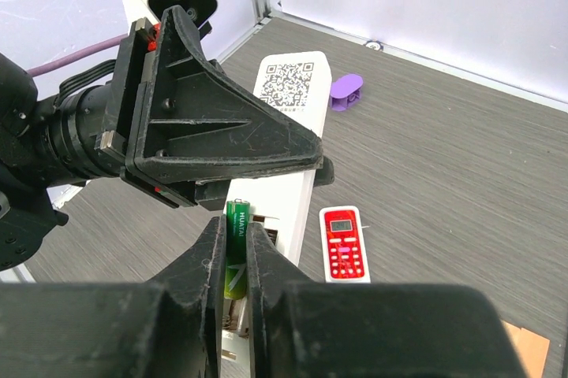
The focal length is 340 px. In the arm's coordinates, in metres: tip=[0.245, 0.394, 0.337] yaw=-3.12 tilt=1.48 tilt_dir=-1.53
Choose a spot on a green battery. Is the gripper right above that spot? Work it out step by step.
Green battery: at (237, 210)
Going straight down, the gripper lands at: (236, 228)
Offset right in the picture: about 0.003 m
Offset up in the picture: about 0.002 m
Picture right, in the arm's axes = (cos(yaw), sin(yaw)) = (cos(-3.12), sin(-3.12)) = (-1.000, -0.022)
Picture up, in the arm's axes = (-sin(yaw), cos(yaw)) = (0.022, -1.000)
Move = offset right * picture right + offset up * picture up = 0.003 * (-1.000, -0.022) + 0.002 * (0.022, -1.000) = (-0.003, -0.002) m
Target = tip + move = (0.245, 0.394) + (-0.003, -0.002) = (0.242, 0.392) m
Distance to move = sqrt((-0.003)^2 + (-0.002)^2) = 0.004 m
Lined up (within 0.02 m)? 0.004 < 0.02, so yes
